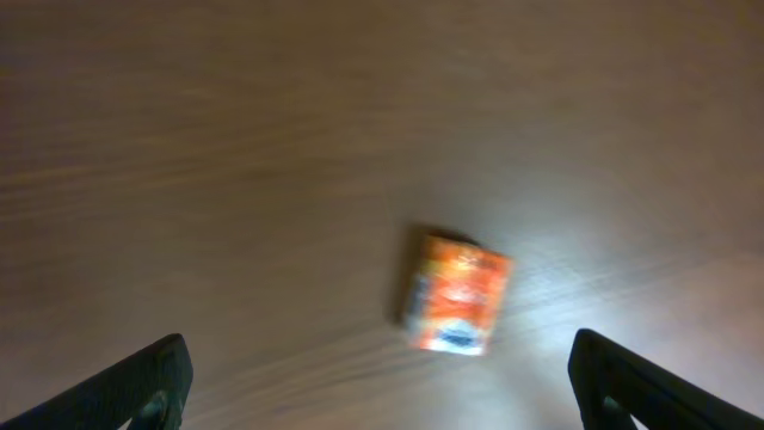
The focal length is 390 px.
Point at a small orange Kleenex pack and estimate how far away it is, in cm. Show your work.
Position in the image: (462, 275)
Endpoints: (440, 350), (472, 245)
Apparent size = sqrt((472 - 440)^2 + (350 - 245)^2) = 110 px
Physical size ≈ 7.5 cm
Distance from the camera = focal length * physical size / apparent size = 390 * 7.5 / 110 = 26.6 cm
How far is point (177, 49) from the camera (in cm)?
21.3
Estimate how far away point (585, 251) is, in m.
0.31
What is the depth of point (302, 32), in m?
0.23
